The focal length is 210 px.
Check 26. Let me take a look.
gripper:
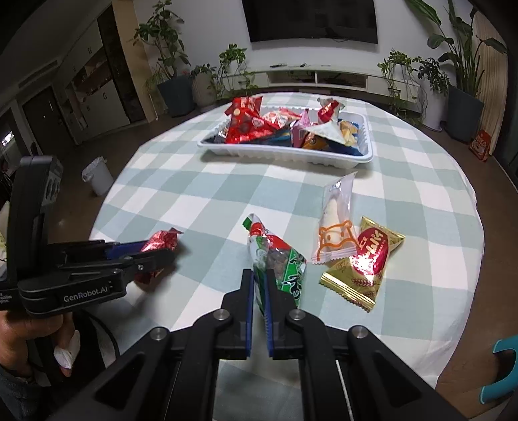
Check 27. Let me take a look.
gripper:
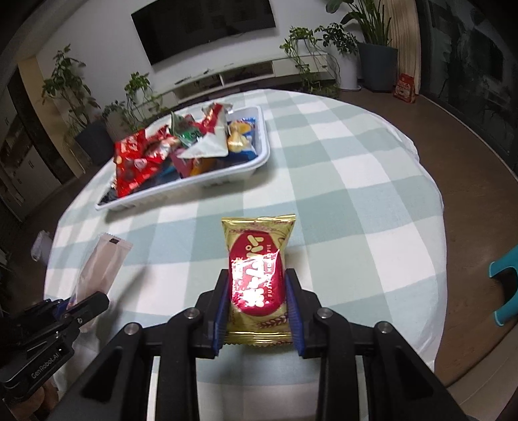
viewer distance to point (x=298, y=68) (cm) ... 167.2
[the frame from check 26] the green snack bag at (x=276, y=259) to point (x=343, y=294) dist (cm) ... 6.7
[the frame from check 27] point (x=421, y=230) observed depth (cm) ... 14.3
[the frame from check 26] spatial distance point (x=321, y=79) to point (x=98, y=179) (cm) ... 233.8
